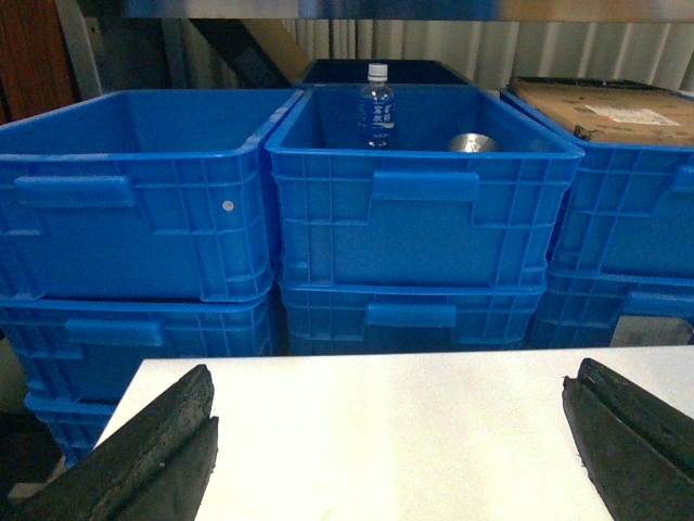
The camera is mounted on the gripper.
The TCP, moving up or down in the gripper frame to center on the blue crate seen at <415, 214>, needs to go 11 cm down.
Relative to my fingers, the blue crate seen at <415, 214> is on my right.
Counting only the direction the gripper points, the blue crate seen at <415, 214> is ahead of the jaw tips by 34 cm.
